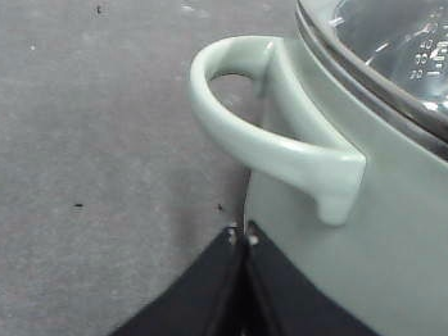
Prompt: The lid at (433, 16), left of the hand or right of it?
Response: Right.

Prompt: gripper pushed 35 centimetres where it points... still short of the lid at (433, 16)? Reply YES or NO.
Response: NO.

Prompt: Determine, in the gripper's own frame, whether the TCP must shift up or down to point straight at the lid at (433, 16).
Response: Up.

